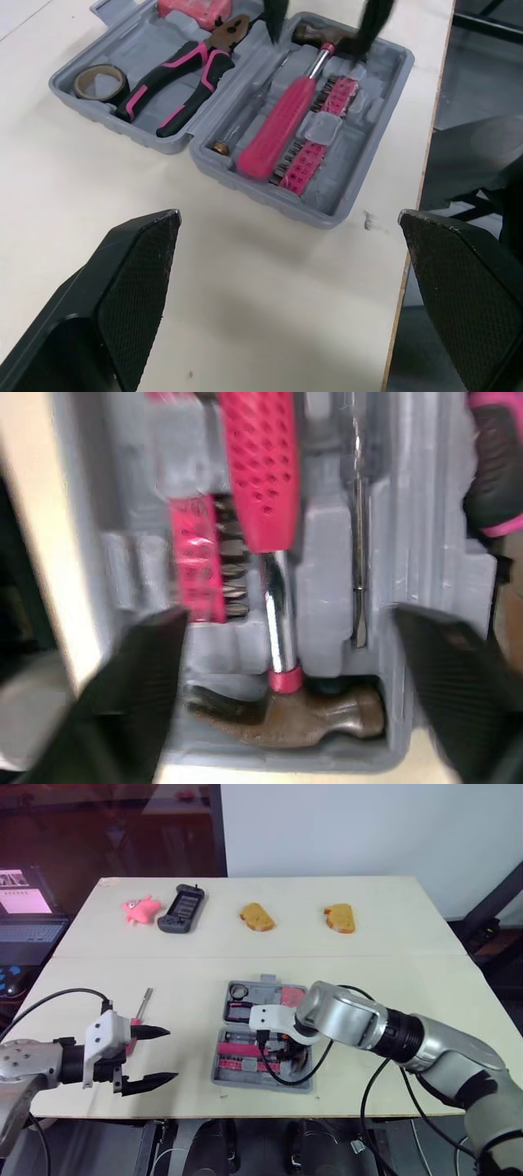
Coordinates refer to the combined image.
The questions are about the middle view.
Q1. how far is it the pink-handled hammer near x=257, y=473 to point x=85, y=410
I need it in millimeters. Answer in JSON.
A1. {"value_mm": 74}

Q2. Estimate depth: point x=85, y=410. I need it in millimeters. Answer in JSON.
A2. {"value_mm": 119}

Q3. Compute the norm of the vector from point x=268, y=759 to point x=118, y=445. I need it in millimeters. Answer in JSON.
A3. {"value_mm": 139}

